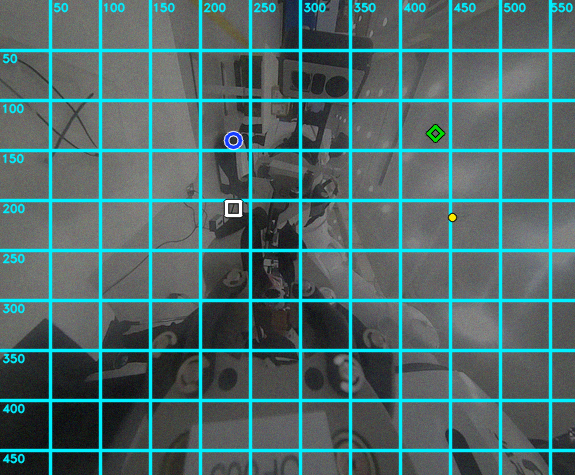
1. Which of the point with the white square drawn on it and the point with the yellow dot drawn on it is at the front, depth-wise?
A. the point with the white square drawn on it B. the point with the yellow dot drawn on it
A
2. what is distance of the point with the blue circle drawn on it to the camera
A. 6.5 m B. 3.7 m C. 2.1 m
C
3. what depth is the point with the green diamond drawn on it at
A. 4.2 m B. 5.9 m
A
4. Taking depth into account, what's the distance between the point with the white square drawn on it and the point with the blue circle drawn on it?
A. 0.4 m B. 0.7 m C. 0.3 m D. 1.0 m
D
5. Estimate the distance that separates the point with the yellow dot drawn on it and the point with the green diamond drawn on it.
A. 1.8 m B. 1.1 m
A
